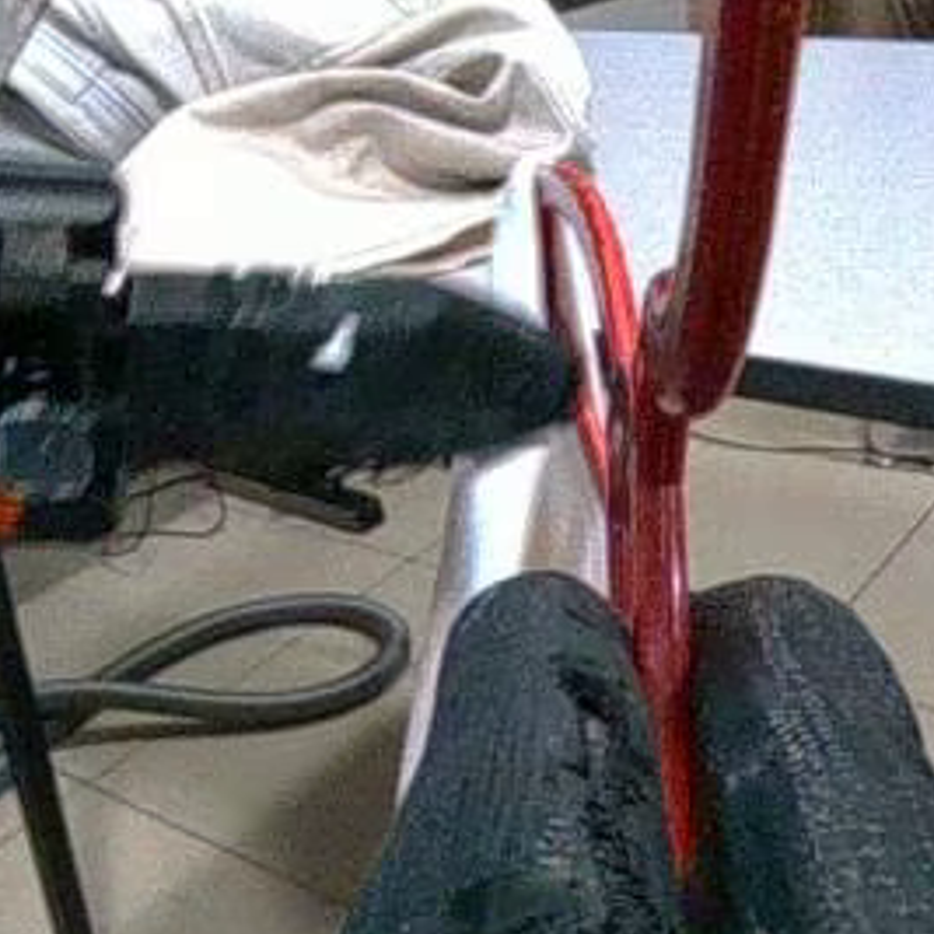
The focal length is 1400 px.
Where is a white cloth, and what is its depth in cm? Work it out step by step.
Position in the image: (327, 124)
Opposite edges: (52, 140), (586, 107)
Size in the image = sqrt((586 - 52)^2 + (140 - 107)^2) = 535 px
Physical size: about 29.7 cm
Depth = focal length * physical size / size in the image = 1400 * 29.7 / 535 = 77.7 cm
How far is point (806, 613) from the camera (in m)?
0.088
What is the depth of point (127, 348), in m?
0.232
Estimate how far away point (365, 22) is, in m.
0.762
